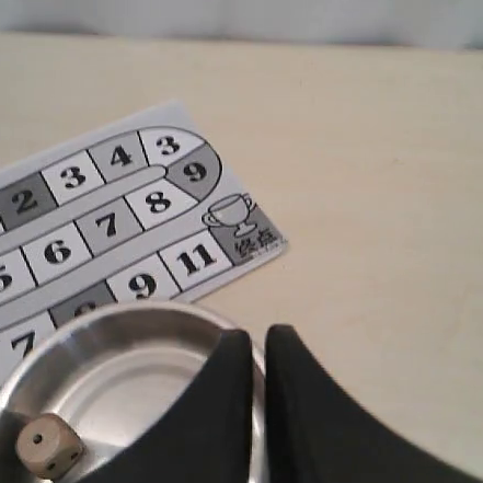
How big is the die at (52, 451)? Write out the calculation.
Real size ≈ 3.8 cm
Endpoints: (28, 423), (68, 470)
Size in pixels = √((68 − 28)² + (470 − 423)²) = 62 px
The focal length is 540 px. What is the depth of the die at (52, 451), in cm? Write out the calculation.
Distance from the camera = focal length × real size / size in pixels = 540 × 3.8 / 62 = 33.1 cm
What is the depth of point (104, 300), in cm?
41.1
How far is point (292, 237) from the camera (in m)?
0.436
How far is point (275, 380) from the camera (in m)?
0.093
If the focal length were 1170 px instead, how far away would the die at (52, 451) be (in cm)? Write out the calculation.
Distance from the camera = focal length × real size / size in pixels = 1170 × 3.8 / 62 = 71.7 cm
